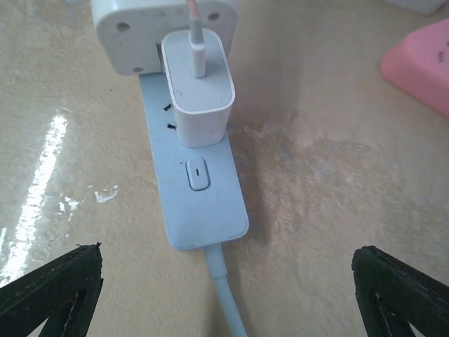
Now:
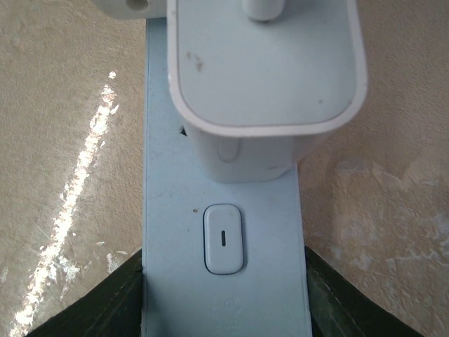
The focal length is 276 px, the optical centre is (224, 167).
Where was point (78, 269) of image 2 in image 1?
[77, 203]
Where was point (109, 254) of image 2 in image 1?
[96, 191]
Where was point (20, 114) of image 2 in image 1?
[27, 118]
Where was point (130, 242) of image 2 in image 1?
[108, 183]
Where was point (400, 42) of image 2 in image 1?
[253, 60]
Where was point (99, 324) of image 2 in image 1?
on the gripper
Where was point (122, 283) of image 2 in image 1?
on the gripper
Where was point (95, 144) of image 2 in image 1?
[80, 131]
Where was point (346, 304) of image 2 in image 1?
on the gripper
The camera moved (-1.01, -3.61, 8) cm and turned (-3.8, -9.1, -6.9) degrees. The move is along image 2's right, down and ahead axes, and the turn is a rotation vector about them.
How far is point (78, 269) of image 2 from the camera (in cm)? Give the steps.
Match in image 1: (77, 203)
Lens distortion: small
Without the rotation = (77, 203) rotated by (3.8, 9.1, 6.9) degrees = (128, 169)
Disparity in y = 169 - 269 = -100 px
Pixels from centre = 169 - 167 = 2 px
Depth = (focal length · move down - pixels from centre · move ahead) / disparity = (276 · (-3.61) - 2 · 8) / (-100) = (-996.36 - 16) / (-100) = -1012.36 / (-100) = 10.1 cm
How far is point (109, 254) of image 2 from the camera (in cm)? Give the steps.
Match in image 1: (96, 191)
Lens distortion: small
Without the rotation = (96, 191) rotated by (3.8, 9.1, 6.9) degrees = (145, 160)
Disparity in y = 160 - 254 = -94 px
Pixels from centre = 160 - 167 = -7 px
Depth = (focal length · move down - pixels from centre · move ahead) / disparity = (276 · (-3.61) - (-7) · 8) / (-94) = (-996.36 - (-56)) / (-94) = -940.36 / (-94) = 10.0 cm
